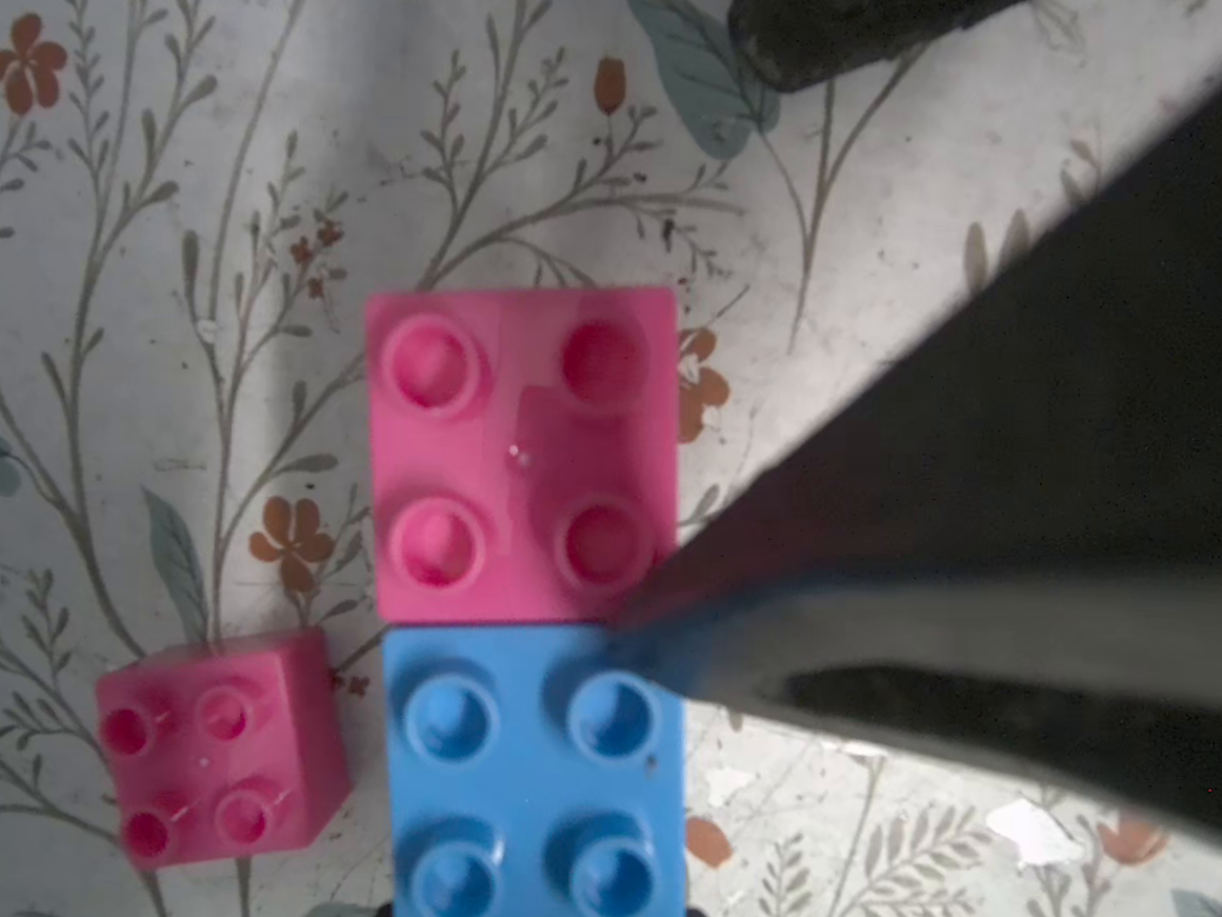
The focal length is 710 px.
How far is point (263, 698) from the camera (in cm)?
11.4
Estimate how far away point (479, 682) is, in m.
0.070
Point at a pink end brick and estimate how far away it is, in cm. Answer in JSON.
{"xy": [517, 384], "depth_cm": 7.0}
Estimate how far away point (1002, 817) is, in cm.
13.3
